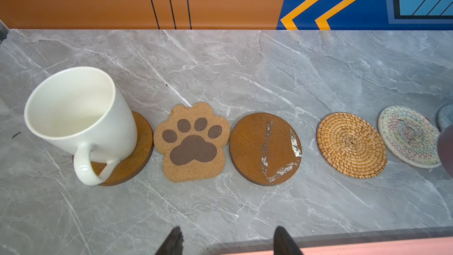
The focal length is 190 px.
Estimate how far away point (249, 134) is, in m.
0.299
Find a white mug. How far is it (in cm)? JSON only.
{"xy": [77, 110], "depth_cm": 23.7}
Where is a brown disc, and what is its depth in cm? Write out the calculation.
Location: (265, 142)
Opposite edges: (229, 139), (300, 159)
Span in pixels = √((300 - 229)² + (159 - 139)²) = 74 px
Real span ≈ 10.8 cm
Depth = focal length × real span / span in pixels = 190 × 10.8 / 74 = 27.7 cm
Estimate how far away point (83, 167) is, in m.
0.175
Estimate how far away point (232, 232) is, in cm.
24.7
